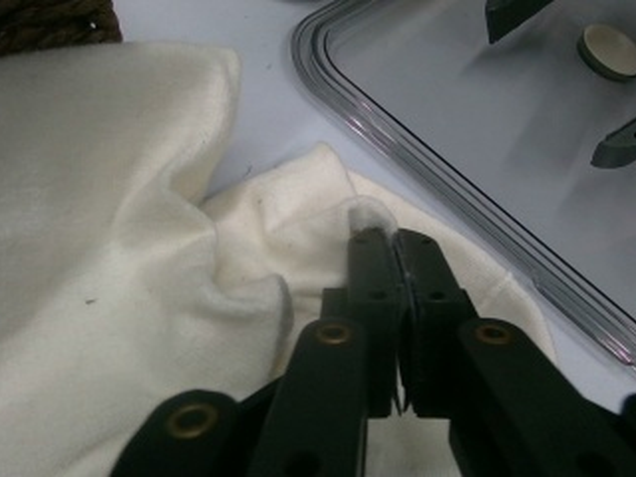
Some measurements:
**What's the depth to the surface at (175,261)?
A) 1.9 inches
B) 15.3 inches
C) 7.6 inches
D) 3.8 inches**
D

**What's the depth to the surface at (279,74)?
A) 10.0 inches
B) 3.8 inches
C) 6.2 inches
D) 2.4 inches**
C

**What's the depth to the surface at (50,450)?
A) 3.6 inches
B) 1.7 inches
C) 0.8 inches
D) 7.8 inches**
A

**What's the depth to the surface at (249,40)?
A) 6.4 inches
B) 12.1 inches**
A

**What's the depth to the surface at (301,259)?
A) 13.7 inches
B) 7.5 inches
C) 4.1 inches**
C

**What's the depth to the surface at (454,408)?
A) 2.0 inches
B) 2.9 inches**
B

